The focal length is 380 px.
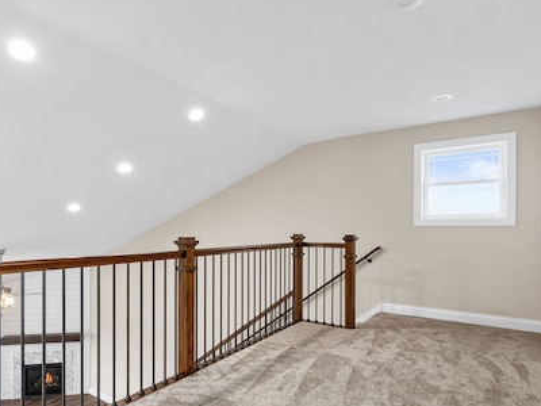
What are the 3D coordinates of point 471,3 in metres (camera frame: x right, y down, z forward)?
(1.17, -1.16, 2.35)

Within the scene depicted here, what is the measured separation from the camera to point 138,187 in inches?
200

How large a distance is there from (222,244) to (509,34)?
16.0 feet

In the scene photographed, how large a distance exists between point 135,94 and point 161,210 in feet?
10.2

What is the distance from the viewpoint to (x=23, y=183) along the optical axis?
3.91 m

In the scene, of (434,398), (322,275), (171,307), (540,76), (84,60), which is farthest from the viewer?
(171,307)

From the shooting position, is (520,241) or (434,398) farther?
(520,241)

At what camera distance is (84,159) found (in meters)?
3.95

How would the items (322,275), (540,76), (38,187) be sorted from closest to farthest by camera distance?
(540,76)
(38,187)
(322,275)

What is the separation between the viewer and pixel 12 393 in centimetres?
729

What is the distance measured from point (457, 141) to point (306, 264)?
102 inches

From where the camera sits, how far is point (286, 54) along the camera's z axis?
2950mm

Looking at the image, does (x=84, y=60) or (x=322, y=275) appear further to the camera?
(x=322, y=275)

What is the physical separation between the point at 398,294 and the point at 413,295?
0.18 metres

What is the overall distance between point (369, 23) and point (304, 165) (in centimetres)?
333

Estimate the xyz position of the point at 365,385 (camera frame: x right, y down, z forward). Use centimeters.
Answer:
(66, 128, 259)

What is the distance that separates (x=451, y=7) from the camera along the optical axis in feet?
7.84

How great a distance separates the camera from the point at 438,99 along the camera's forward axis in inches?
155

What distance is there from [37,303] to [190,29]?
297 inches

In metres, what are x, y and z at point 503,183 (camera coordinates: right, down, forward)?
(2.64, -0.21, 4.44)

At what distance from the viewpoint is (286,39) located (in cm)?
273

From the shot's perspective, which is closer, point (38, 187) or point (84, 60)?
point (84, 60)

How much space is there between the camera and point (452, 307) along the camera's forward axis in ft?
14.8
